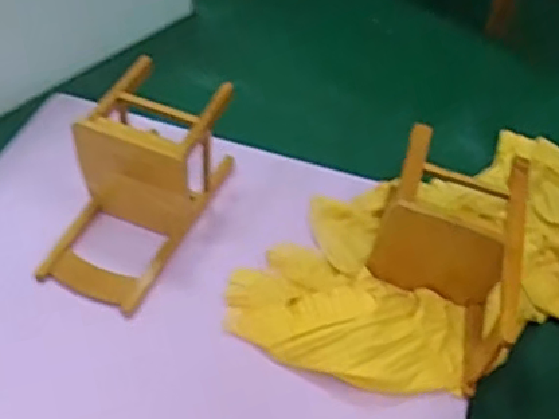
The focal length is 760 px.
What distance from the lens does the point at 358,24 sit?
8.186 feet

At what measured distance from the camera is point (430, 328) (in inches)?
64.76

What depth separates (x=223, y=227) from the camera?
181.3 cm

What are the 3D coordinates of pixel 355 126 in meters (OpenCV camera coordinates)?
(0.239, -0.260, 2.382)

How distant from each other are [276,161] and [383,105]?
551mm

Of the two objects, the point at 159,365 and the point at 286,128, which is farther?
the point at 286,128

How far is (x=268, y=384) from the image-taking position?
1385mm

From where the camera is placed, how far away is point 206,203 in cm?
186.8

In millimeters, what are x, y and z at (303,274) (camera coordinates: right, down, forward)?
(54, 150, 1746)

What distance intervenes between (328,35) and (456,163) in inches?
25.14

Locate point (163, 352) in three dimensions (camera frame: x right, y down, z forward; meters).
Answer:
(-0.235, 0.290, 1.547)

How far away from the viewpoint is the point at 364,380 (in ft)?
5.036

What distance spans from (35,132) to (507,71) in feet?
4.613

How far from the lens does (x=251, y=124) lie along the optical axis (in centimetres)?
245.8

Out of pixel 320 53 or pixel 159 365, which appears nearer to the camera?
pixel 159 365

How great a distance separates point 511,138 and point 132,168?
107.1 cm

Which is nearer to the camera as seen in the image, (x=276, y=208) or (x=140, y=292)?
(x=140, y=292)

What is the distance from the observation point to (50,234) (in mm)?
1805

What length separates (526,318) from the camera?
171.7 centimetres

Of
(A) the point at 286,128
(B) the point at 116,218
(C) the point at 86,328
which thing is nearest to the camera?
(C) the point at 86,328

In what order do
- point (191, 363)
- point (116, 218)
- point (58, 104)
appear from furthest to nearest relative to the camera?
point (58, 104) → point (116, 218) → point (191, 363)

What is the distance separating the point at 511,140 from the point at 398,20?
1.952ft

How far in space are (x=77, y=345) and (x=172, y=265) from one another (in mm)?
270
